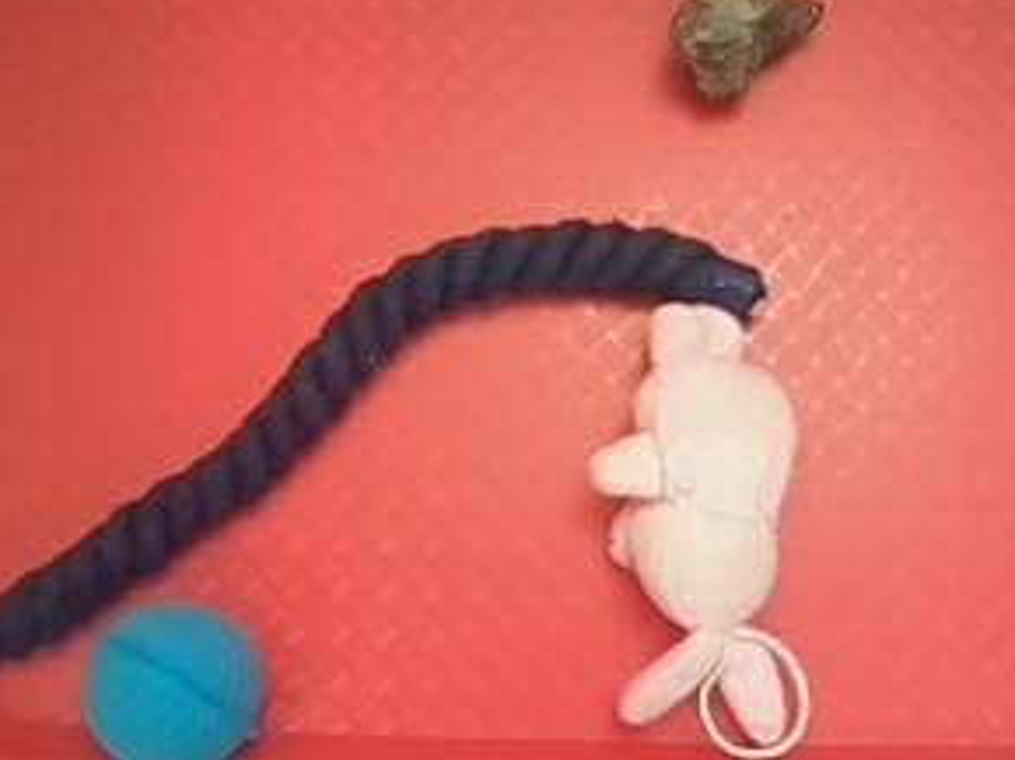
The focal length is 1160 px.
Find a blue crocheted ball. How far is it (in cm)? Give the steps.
Location: (173, 691)
Edge pixels: (85, 691), (260, 691)
Size in pixels = 260 − 85 = 175 px
Physical size ≈ 3.8 cm
Depth = focal length × physical size ÷ size in pixels = 1160 × 3.8 ÷ 175 = 25.2 cm
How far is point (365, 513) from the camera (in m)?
0.30
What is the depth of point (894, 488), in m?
0.30
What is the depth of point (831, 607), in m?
0.30
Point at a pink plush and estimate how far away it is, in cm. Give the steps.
Location: (705, 488)
Edge pixels: (687, 305), (702, 690)
Size in pixels = √((702 − 687)² + (690 − 305)²) = 385 px
Physical size ≈ 9.4 cm
Depth = focal length × physical size ÷ size in pixels = 1160 × 9.4 ÷ 385 = 28.3 cm
